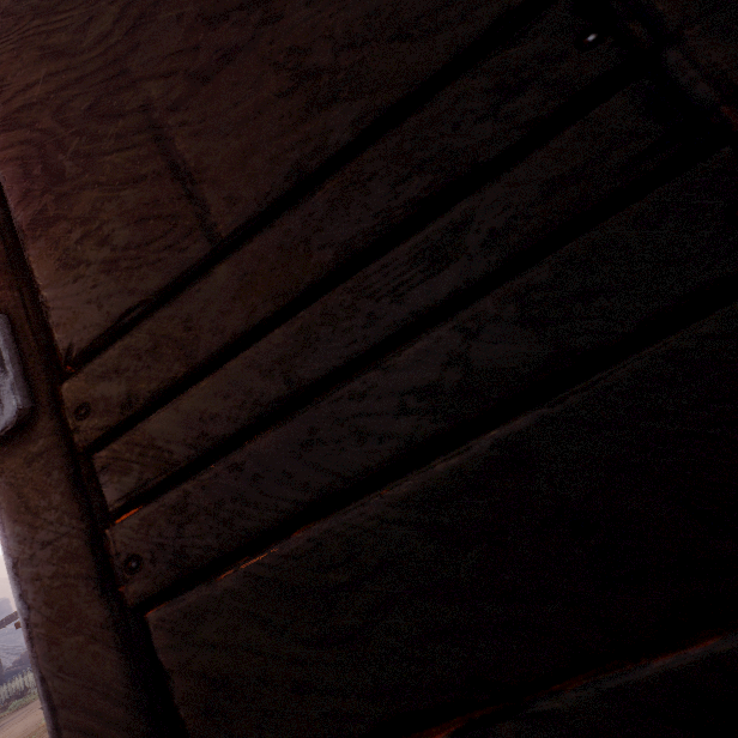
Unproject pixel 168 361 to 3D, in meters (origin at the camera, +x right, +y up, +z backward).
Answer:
(-0.36, 0.01, -0.69)

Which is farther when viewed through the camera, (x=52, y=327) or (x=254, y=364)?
(x=52, y=327)

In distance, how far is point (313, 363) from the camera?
60 cm

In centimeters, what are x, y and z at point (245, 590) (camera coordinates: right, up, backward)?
(-19, -35, -60)

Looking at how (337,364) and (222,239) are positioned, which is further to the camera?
(222,239)

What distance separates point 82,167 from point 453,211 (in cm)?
79

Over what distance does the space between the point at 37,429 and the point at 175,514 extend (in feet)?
1.25

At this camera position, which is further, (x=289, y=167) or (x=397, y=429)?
(x=289, y=167)

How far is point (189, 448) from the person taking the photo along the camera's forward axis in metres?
0.66

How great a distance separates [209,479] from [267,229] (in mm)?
430

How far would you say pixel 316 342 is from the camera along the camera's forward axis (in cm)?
60

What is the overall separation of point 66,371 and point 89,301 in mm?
151

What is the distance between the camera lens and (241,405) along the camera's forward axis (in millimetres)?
633

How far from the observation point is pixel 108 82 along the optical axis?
2.63 feet

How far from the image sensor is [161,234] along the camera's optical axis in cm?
72

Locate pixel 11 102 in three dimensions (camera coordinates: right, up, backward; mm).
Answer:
(-837, 623, -901)

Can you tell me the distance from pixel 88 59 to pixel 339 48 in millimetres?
606

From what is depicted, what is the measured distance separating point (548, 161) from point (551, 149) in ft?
0.06

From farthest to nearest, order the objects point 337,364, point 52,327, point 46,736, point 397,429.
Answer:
1. point 46,736
2. point 52,327
3. point 337,364
4. point 397,429

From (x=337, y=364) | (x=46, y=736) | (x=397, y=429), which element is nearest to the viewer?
(x=397, y=429)

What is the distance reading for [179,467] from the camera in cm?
66

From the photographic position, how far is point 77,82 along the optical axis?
83 centimetres

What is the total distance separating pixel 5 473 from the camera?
31.3 inches
